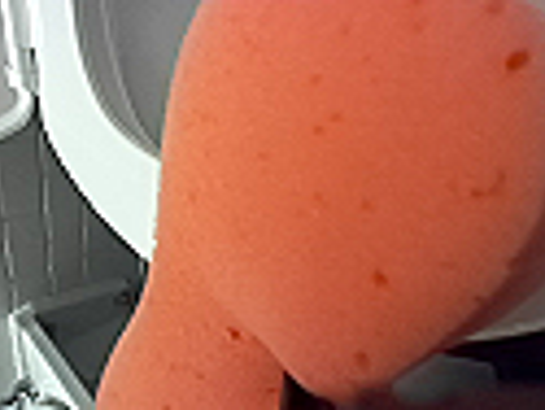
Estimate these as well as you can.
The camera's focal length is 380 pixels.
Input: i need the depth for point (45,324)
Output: ~85.1 centimetres
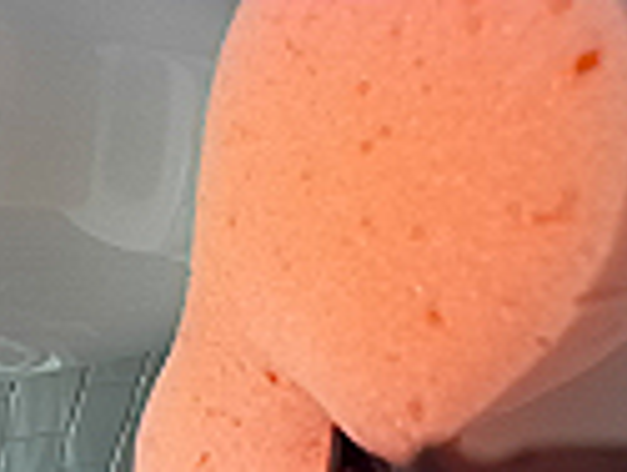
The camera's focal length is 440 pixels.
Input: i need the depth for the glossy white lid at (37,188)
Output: ~24.2 centimetres
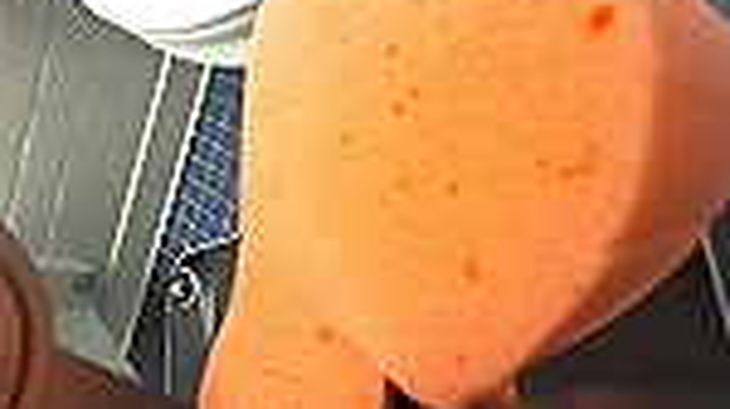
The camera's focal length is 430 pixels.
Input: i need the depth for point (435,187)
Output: ~7.0 centimetres
